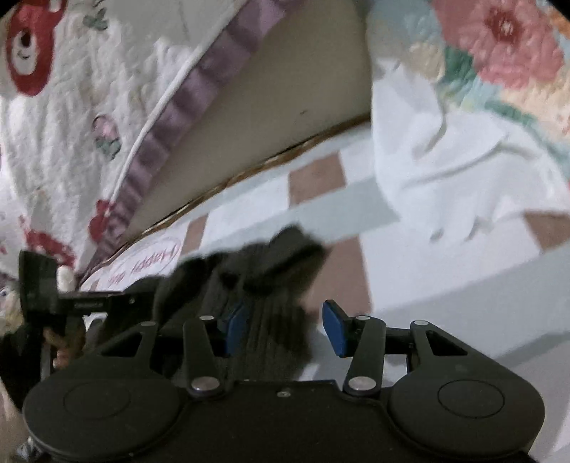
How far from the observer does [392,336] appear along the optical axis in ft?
0.282

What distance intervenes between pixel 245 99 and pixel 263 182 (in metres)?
0.108

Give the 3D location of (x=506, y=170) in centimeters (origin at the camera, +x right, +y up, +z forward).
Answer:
(16.9, 5.8, 14.5)

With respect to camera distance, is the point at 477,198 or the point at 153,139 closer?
the point at 477,198

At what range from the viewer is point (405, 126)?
21.4 cm

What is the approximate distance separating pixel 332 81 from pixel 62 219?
2.102ft

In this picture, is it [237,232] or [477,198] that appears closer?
[477,198]

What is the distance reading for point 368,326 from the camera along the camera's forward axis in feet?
0.297

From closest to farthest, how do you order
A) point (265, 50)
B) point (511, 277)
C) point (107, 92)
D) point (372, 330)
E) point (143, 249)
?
point (372, 330) < point (511, 277) < point (265, 50) < point (107, 92) < point (143, 249)

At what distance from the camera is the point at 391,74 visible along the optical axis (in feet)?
0.687

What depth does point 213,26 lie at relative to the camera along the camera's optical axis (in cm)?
18.4

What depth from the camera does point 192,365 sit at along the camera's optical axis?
64 mm

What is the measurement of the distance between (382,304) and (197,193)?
0.343 meters

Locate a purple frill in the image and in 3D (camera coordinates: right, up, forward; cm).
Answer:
[155,149], at (-17.8, 13.6, 32.5)

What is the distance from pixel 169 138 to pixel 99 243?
0.384 meters

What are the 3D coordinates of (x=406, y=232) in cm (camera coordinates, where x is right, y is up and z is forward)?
(8.9, 1.1, 17.9)

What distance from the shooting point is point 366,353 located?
7.1 centimetres

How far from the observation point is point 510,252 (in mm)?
123
